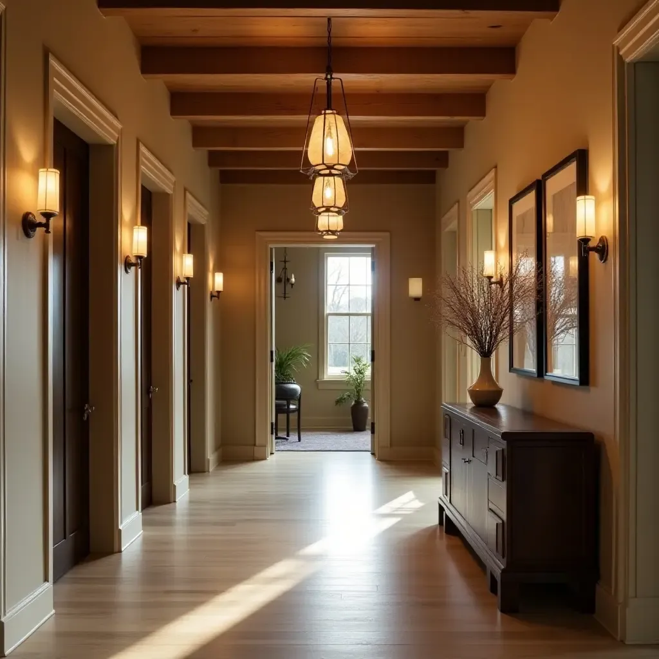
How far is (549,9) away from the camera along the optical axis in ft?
13.4

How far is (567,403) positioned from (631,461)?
28.1 inches

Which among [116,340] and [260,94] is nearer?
[116,340]

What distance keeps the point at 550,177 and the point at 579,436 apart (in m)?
1.55

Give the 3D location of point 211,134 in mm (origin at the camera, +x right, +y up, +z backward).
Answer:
(-1143, 1891, -6781)

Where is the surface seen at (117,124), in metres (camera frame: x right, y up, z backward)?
(-1.35, 1.31, -4.47)

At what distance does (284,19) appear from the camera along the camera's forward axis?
177 inches

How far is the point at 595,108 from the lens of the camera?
11.4ft

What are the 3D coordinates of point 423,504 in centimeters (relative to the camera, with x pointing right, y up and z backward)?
(80, -148, -592)

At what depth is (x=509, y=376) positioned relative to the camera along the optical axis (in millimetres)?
5043

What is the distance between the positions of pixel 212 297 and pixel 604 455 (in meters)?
5.13

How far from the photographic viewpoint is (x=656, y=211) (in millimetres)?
3174

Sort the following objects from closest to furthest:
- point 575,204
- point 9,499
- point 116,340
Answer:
1. point 9,499
2. point 575,204
3. point 116,340

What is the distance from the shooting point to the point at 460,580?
3994mm

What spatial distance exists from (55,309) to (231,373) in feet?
14.6

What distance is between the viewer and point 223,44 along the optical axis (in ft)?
16.2

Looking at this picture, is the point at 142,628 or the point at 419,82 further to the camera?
the point at 419,82

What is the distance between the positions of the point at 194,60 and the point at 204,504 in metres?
3.51

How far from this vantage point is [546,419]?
4.07 m

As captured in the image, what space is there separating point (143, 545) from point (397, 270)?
4.72 m

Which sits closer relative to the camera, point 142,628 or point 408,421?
point 142,628

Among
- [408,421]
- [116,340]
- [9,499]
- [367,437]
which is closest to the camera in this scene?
[9,499]

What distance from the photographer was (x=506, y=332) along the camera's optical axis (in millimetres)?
4734
